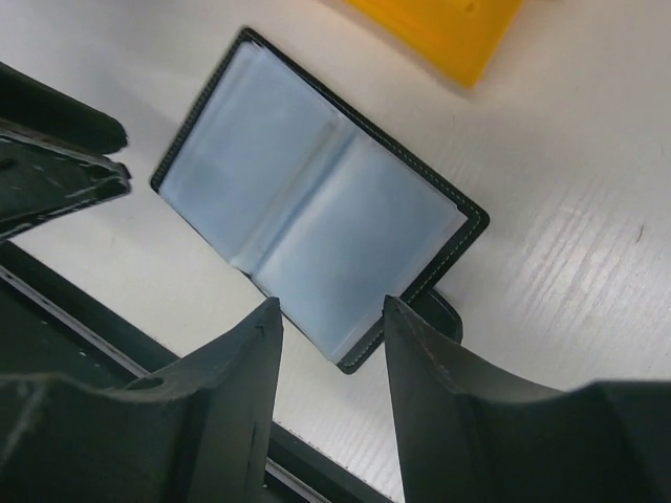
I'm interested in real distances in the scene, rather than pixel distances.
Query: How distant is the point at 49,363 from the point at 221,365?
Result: 10.8in
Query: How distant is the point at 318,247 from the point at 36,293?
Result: 9.0in
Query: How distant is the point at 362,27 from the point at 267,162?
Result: 3.0in
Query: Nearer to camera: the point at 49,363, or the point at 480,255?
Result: The point at 480,255
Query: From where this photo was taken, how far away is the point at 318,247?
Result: 7.9in
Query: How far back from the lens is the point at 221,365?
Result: 3.3in
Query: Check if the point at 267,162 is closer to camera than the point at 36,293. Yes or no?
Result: Yes
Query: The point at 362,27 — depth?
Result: 7.5in
